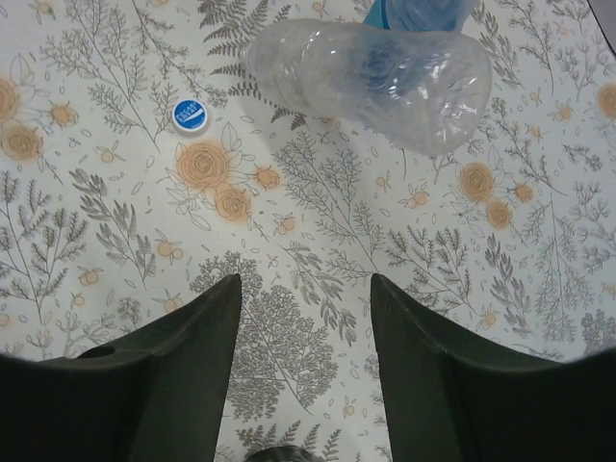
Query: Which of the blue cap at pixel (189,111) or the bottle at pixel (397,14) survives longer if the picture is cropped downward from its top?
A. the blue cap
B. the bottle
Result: A. the blue cap
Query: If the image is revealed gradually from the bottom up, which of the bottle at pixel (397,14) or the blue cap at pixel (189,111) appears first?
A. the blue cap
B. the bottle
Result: A. the blue cap
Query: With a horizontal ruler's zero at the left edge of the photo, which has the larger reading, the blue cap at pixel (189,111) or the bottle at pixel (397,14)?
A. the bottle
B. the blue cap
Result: A. the bottle
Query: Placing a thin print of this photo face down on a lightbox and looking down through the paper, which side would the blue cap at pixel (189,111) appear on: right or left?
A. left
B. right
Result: B. right
